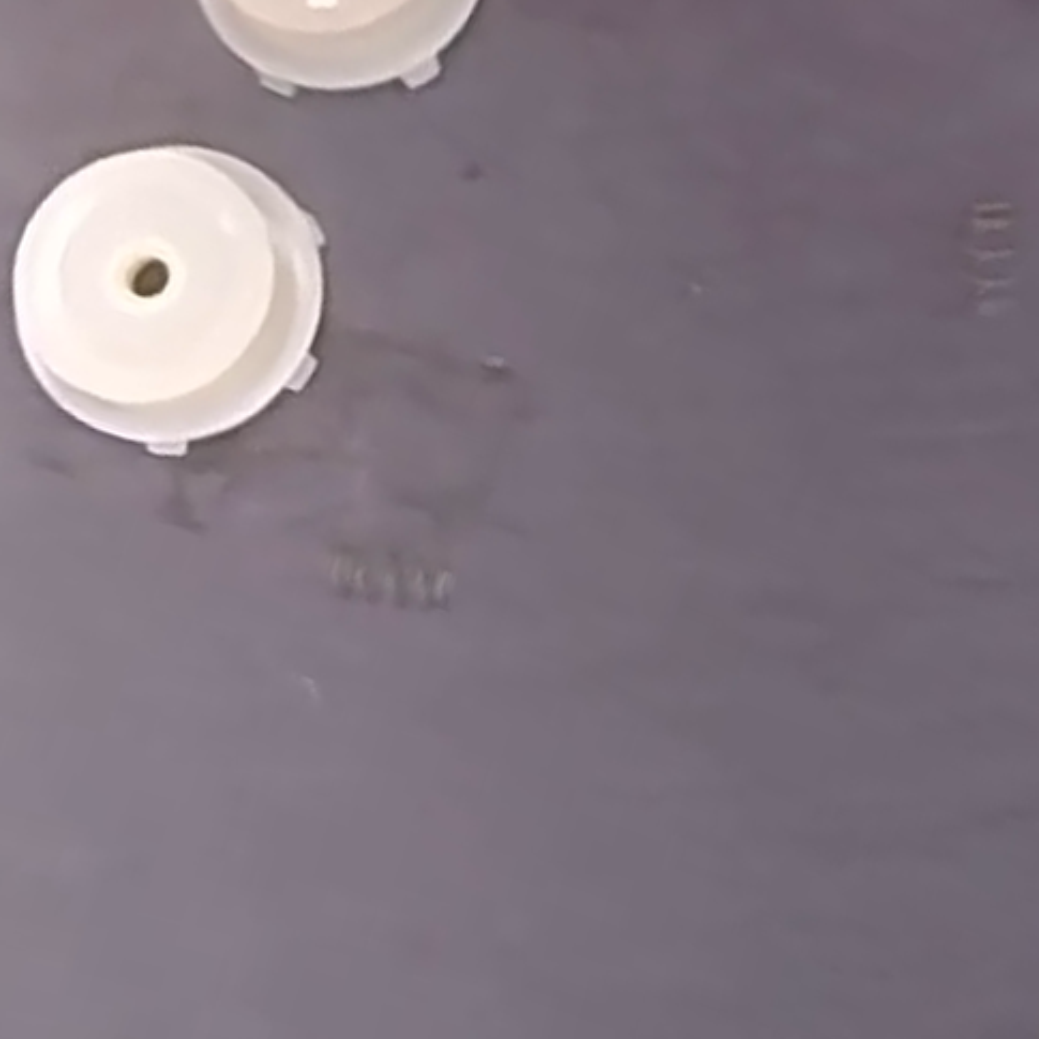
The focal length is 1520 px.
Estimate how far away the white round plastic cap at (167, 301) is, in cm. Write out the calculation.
Edge pixels: (10, 294), (324, 294)
Real size ≈ 6.1 cm
Size in the image = 324 - 10 = 314 px
Depth = focal length · real size / size in the image = 1520 · 6.1 / 314 = 29.5 cm
